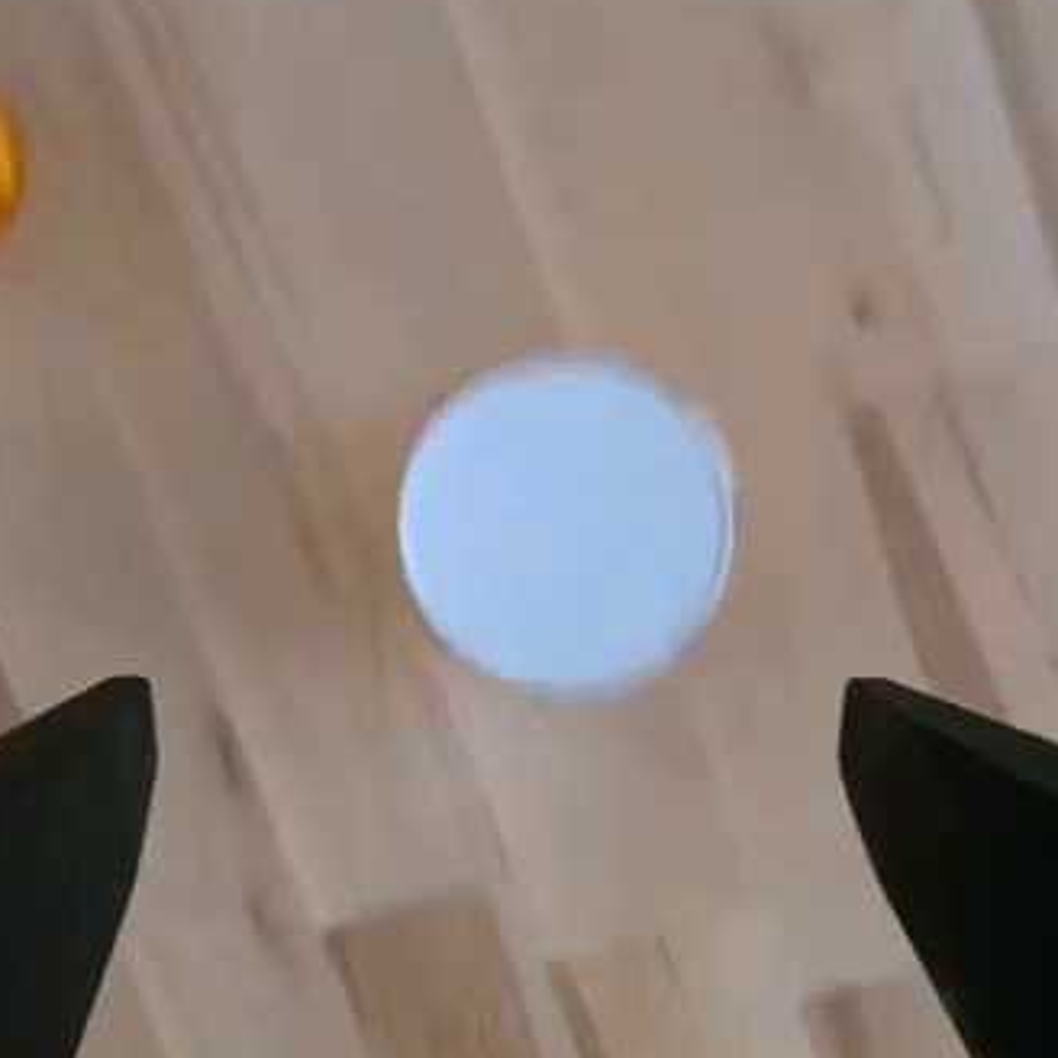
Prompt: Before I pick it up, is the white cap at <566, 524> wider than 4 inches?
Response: No

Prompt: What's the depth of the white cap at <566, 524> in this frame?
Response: The range from the camera to the white cap at <566, 524> is 5 inches.

